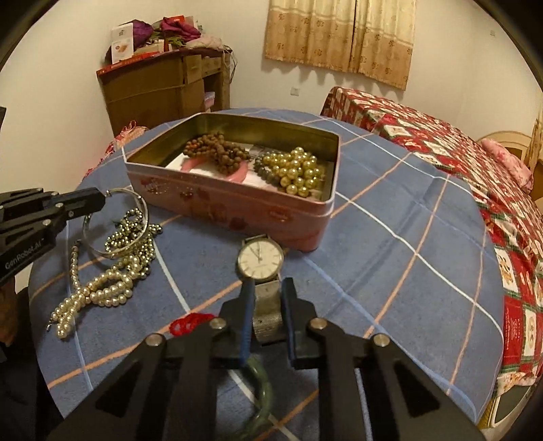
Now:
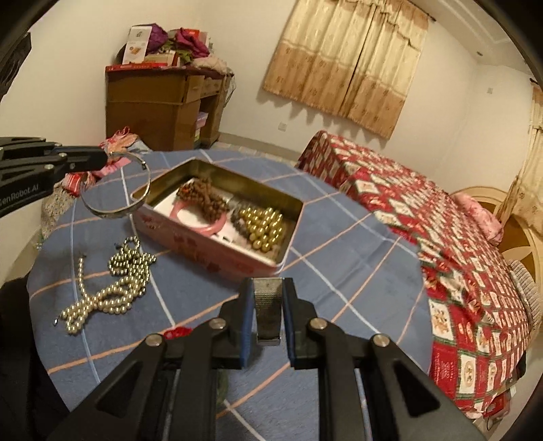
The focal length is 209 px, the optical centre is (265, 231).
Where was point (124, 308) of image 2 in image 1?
[123, 297]
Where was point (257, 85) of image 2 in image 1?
[258, 55]
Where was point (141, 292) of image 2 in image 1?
[143, 273]
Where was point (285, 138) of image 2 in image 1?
[300, 102]
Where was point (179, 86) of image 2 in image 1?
[176, 69]
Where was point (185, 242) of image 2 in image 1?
[195, 196]
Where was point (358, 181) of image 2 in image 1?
[387, 126]
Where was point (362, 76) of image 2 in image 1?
[363, 29]
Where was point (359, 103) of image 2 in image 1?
[367, 56]
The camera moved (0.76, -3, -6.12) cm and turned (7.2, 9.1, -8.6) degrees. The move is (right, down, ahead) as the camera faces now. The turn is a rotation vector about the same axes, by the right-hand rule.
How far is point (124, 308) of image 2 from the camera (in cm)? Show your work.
In image 1: (123, 297)
Lens distortion: too large to triangulate
Estimated depth ≈ 15.8 cm
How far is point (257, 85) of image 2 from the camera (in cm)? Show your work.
In image 1: (258, 55)
Lens distortion: too large to triangulate
Estimated depth ≈ 179.2 cm
